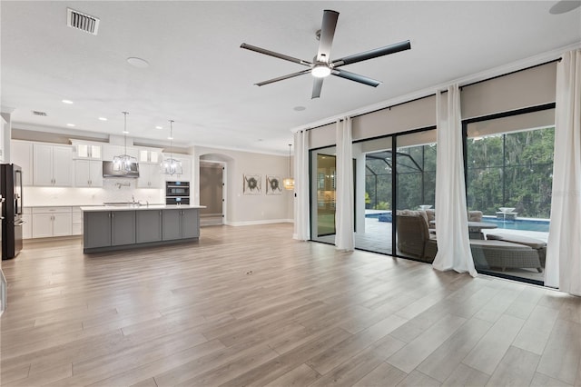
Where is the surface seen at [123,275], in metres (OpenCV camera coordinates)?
(-2.51, 1.24, 4.05)

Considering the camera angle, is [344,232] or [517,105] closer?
[517,105]

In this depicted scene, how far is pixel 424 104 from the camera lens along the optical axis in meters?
4.87

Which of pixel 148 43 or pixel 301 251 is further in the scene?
pixel 301 251

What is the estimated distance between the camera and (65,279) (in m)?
3.84

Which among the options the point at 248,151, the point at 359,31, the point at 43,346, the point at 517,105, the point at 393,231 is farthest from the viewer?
the point at 248,151

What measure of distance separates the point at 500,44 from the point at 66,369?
17.5ft

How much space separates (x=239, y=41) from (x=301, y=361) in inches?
133

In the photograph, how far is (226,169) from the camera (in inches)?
434

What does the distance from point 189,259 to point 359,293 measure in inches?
128

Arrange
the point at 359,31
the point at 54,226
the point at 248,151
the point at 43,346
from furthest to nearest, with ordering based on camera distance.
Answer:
the point at 248,151, the point at 54,226, the point at 359,31, the point at 43,346

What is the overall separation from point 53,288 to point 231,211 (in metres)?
7.17

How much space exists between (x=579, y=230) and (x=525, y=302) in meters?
1.11

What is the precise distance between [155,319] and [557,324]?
12.7 ft

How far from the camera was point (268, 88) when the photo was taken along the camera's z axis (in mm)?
4684

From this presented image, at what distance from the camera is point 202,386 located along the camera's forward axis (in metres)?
1.72

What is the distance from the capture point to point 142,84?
4516 millimetres

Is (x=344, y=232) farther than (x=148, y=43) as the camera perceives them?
Yes

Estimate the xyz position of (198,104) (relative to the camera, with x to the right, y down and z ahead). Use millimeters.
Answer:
(-1904, -1829, 5551)

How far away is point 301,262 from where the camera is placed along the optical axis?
194 inches

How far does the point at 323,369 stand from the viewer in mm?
1900

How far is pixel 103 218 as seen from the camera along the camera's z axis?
568 cm

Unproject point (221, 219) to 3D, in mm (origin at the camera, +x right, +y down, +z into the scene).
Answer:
(-3181, 1185, 12305)
